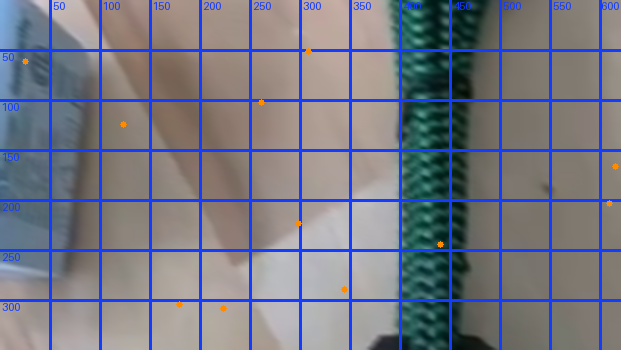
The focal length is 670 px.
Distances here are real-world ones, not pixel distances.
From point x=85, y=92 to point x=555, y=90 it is 86 mm.
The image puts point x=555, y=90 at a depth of 116 mm.
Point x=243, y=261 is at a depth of 120 mm.
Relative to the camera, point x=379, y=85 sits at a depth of 123 mm.
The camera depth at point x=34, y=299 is 126 mm.
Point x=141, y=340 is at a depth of 120 mm.
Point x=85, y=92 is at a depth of 133 mm.
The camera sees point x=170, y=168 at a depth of 128 mm.
